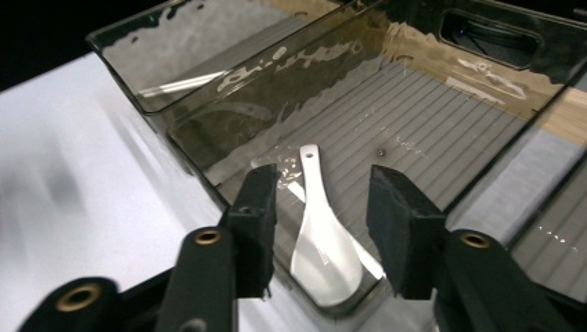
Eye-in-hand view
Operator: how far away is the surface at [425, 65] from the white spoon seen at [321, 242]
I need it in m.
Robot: 0.218
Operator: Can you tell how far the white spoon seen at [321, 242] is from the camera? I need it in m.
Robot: 0.201
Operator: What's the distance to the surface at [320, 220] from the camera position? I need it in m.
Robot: 0.208
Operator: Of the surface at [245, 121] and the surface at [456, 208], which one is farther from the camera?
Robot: surface at [245, 121]
